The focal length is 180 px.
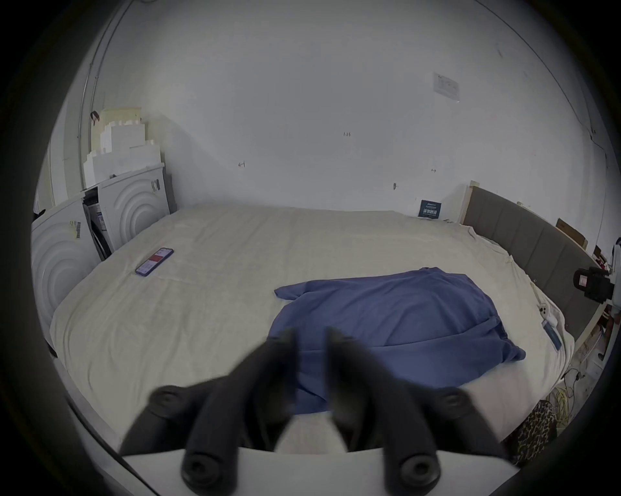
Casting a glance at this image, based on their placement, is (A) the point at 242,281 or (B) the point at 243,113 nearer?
(A) the point at 242,281

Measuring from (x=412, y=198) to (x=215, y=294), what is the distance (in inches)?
48.13

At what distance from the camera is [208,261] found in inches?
21.27

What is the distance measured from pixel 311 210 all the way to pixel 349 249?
48.7 cm

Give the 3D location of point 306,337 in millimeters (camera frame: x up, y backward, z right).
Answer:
(-178, -337, -10)

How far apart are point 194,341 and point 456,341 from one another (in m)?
0.583

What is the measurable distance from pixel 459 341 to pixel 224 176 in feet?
4.605

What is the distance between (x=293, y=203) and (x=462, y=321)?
106.8 cm

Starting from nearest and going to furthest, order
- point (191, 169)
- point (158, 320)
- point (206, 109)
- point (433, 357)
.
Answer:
1. point (433, 357)
2. point (158, 320)
3. point (206, 109)
4. point (191, 169)

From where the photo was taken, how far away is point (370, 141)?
3.064 ft

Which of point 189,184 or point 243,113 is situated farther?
point 189,184

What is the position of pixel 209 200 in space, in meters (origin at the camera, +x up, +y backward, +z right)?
(0.346, -1.165, -0.732)

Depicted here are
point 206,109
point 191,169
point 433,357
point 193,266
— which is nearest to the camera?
point 433,357

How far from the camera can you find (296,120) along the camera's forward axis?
0.899 metres

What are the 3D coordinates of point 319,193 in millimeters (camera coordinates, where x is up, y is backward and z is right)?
(346, -1111, 53)

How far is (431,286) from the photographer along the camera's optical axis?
1.518 ft

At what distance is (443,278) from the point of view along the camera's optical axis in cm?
47.2

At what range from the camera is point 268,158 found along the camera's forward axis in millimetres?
1019

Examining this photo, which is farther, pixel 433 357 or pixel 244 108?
pixel 244 108

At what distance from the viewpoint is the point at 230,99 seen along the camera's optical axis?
817mm

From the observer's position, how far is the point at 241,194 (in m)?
1.139

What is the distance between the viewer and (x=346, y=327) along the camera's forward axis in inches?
14.26

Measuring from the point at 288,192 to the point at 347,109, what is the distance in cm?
63.5
